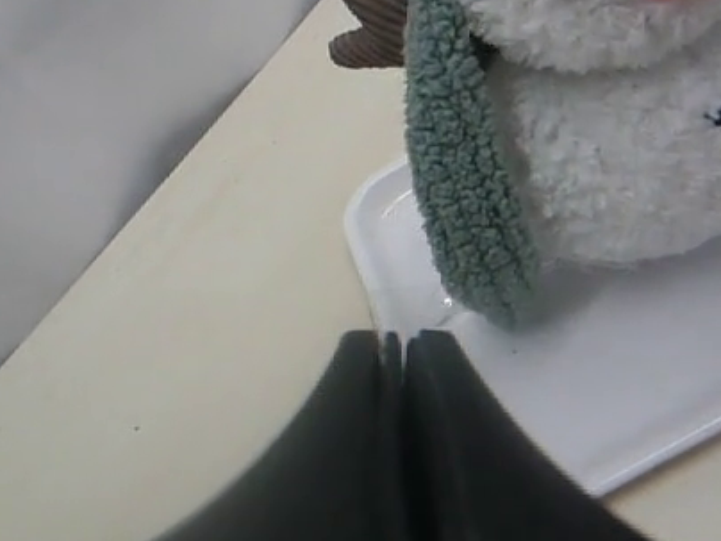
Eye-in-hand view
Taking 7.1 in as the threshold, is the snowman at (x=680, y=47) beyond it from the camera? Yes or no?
Yes
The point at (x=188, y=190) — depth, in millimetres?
Maybe 502 mm.
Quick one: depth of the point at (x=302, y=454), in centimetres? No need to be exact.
About 8 cm from the camera.
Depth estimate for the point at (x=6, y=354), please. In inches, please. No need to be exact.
Around 19 in.
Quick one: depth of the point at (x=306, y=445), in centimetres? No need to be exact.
9 cm or so.
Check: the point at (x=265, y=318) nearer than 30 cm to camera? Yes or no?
No
